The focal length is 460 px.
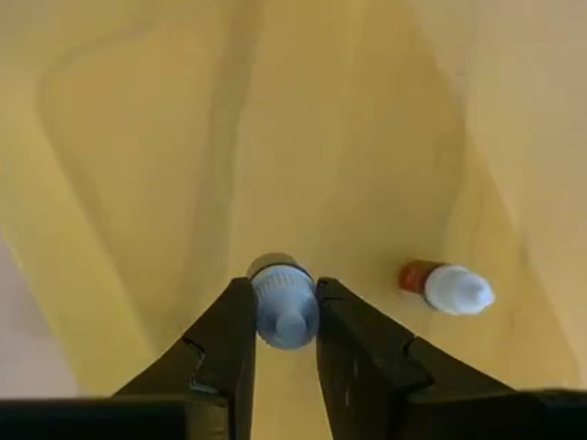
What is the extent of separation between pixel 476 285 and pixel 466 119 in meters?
0.09

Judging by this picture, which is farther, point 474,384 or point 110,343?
point 110,343

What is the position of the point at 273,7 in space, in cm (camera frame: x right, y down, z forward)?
(-0.9, -9.2, 20.1)

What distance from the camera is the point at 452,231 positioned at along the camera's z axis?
8.41 inches

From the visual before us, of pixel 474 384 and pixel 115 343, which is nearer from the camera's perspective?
pixel 474 384

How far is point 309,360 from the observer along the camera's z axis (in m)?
0.20

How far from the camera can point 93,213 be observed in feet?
0.60

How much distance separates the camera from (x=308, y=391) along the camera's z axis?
200 mm

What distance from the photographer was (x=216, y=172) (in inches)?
7.66

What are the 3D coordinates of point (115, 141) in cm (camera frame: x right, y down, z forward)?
(-7.5, -3.3, 18.7)

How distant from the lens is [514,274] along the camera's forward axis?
0.22 metres

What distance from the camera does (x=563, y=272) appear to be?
22.3 cm

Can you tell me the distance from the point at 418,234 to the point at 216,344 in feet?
0.51

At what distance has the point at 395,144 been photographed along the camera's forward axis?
210 millimetres

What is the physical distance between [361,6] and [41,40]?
13.9cm

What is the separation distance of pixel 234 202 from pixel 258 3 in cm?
8.7

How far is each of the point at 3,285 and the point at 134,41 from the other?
0.378 ft

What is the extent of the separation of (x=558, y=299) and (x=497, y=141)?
78 mm

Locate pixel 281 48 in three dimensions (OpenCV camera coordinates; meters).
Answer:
(-0.006, -0.075, 0.201)

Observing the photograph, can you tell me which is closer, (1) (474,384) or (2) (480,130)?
(1) (474,384)

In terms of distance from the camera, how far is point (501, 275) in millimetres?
218
